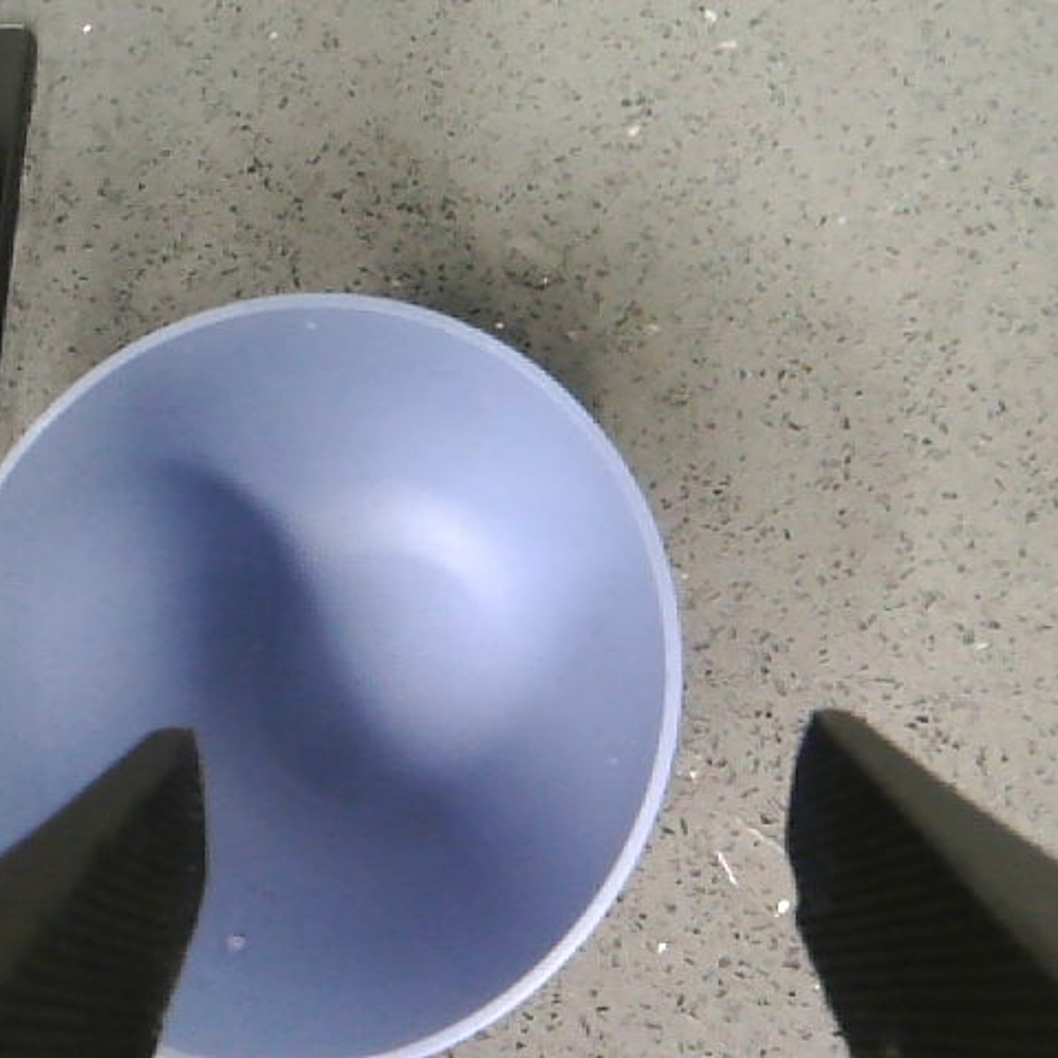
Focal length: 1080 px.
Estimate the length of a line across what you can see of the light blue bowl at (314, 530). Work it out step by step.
Physical size ≈ 15.1 cm
Opposite edges: (33, 427), (595, 923)
Size in the image = √((595 − 33)² + (923 − 427)²) = 750 px
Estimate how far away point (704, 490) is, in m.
0.281
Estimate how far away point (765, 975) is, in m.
0.254
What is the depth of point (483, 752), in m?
0.264
